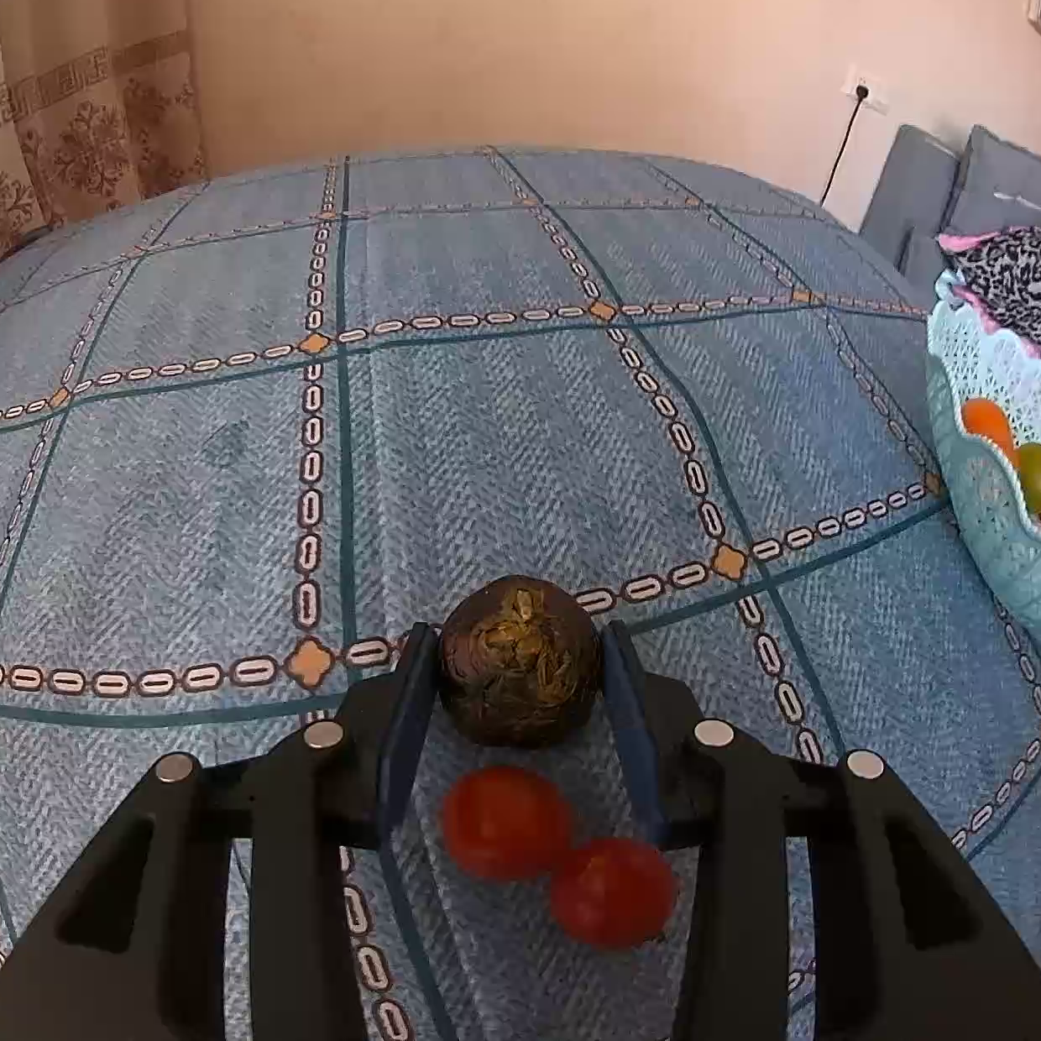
I'm curious how wide the dark brown wrinkled round fruit is.
Options: 5.2 cm | 2.4 cm | 3.5 cm
3.5 cm
From where this photo was taken, how far away is the dark brown wrinkled round fruit?
Options: 5.6 cm | 10.4 cm
10.4 cm
Find the real distance, not the image one, between the blue patterned bedspread located at 162,493 and the dark brown wrinkled round fruit located at 521,667.
Options: 13.0 cm | 25.3 cm
13.0 cm
